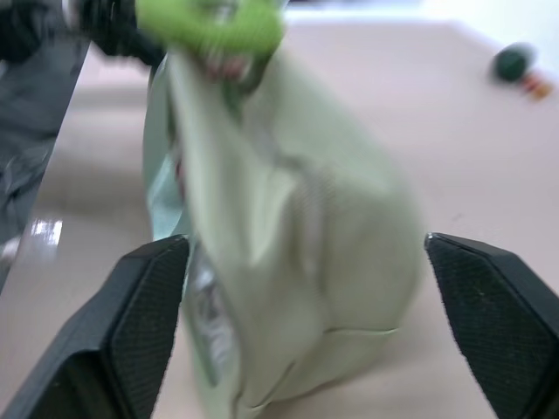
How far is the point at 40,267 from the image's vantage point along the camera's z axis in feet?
0.852

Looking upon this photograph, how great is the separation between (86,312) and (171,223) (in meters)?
0.136

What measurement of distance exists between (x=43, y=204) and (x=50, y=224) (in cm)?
2.9

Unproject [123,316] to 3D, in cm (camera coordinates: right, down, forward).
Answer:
(-2.8, 2.0, 6.2)

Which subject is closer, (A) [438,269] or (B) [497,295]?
(B) [497,295]

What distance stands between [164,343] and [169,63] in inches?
5.60

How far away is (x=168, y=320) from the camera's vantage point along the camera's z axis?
0.270ft

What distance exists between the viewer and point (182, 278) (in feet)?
0.311

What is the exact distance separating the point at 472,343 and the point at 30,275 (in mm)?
290

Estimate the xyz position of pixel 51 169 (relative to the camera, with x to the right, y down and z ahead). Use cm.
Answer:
(-22.6, -3.9, 34.0)

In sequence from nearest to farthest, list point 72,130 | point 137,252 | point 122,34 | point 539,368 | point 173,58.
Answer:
point 539,368, point 137,252, point 173,58, point 122,34, point 72,130

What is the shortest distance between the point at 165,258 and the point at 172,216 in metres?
0.118

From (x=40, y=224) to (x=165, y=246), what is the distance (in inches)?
10.42

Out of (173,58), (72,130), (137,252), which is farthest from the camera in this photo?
(72,130)

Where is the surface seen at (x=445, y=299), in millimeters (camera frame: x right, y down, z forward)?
(46, 25, 93)

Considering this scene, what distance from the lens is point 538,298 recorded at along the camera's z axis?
65 mm

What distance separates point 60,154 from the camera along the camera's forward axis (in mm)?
359

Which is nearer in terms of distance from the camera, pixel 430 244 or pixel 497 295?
pixel 497 295

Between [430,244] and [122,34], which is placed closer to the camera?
[430,244]

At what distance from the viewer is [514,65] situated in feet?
1.717

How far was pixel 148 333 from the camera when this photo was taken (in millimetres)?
71

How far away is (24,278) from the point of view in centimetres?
25.3

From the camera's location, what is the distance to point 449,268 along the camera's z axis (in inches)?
3.57
